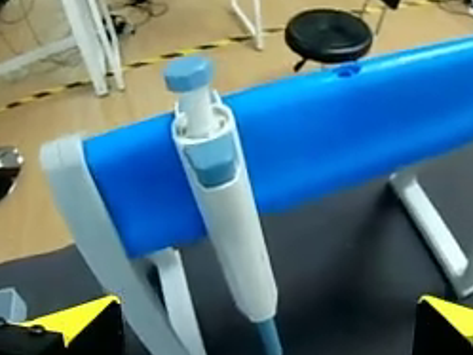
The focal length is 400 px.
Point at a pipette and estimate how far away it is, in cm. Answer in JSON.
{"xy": [227, 204], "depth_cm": 16.1}
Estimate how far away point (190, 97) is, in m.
0.146
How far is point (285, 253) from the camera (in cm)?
42.1
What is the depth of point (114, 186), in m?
0.176
